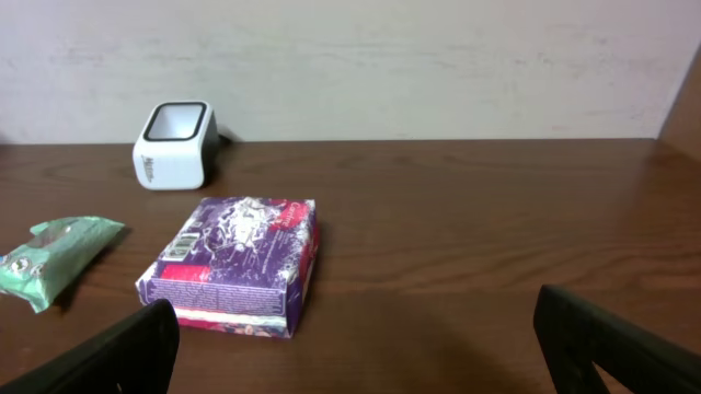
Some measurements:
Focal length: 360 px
### How far forward along the gripper's pointing direction does the box near [237, 263] sit relative to the gripper's fingertips?
roughly 5.9 inches

### How far is the packet near [55, 257] from my fingertips?
roughly 12.8 inches

### Tell me how far the end effector's fingertips are from the scanner near [173, 145].
roughly 16.7 inches

### If the gripper were to line up with the box near [237, 263], would it shift left or right?
left

